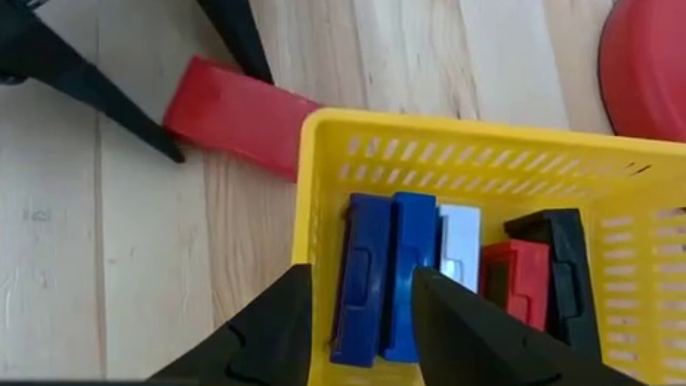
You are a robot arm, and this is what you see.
In the tool frame, what's the up/down move from the current aim to the red block at column 237, row 117? No need to be exact.
Answer:
Up: 2cm.
teleop check: sideways distance from claw to the red block at column 237, row 117? No need to be exact.
Answer:
Left: 5cm.
gripper pushed 4cm where it points... still short of the red block at column 237, row 117?
Answer:
Yes.
